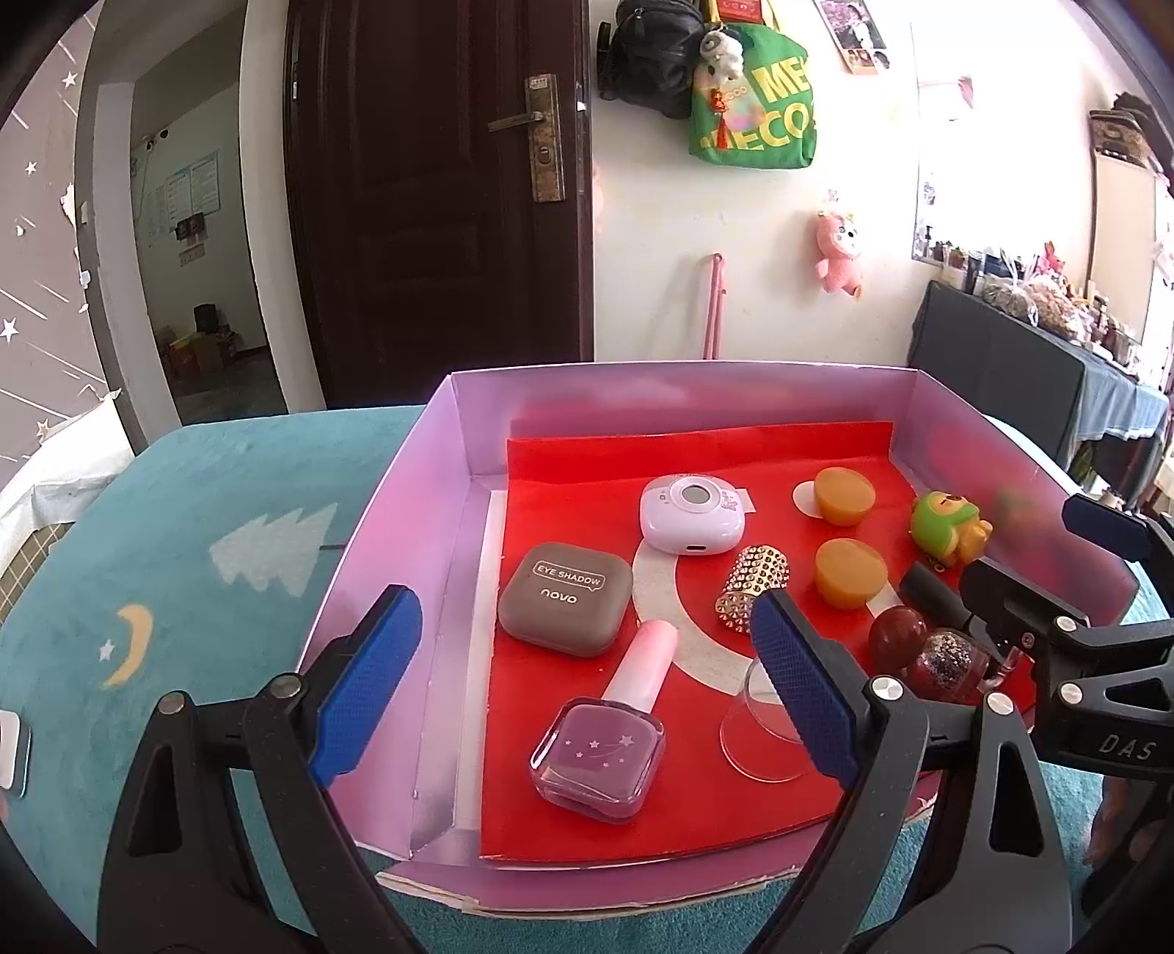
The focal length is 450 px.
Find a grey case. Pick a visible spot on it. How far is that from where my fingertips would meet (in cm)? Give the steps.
Where the fingertips would meet: at (582, 586), depth ≈ 13.1 cm
Grey case: at (564, 601), depth ≈ 16.9 cm
Ahead = object depth - fingertip depth = 16.9 - 13.1 = 3.8 cm
Right of the fingertips ≈ -0.7 cm
Down from the fingertips ≈ 1.6 cm
Total distance = √(ahead² + right² + down²) = √(3.8² + (-0.7)² + 1.6²) = 4.2 cm
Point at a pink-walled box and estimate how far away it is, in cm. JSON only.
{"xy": [430, 528], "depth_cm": 19.2}
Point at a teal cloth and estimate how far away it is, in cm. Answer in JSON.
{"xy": [205, 481], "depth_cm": 27.4}
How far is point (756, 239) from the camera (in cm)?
103.1
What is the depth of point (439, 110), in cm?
65.9
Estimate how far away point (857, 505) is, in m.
0.208
